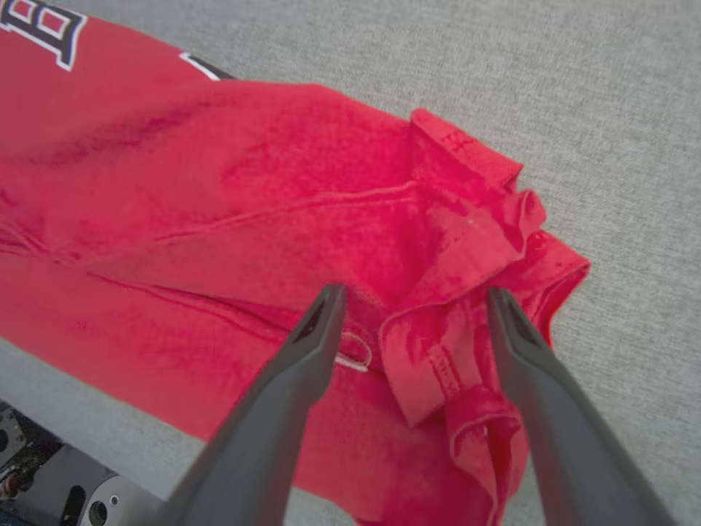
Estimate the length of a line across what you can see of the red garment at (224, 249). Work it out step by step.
True size ≈ 14.2 cm
Endpoints: (170, 423), (277, 84)
Size in the image = √((277 - 170)² + (423 - 84)²) = 355 px
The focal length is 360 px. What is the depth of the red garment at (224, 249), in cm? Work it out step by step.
Depth = focal length × true size / size in the image = 360 × 14.2 / 355 = 14.4 cm
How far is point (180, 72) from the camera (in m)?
0.14
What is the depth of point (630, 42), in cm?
13.1
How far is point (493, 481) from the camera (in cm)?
11.2
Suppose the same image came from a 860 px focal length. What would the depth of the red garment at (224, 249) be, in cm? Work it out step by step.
Depth = focal length × true size / size in the image = 860 × 14.2 / 355 = 34.4 cm
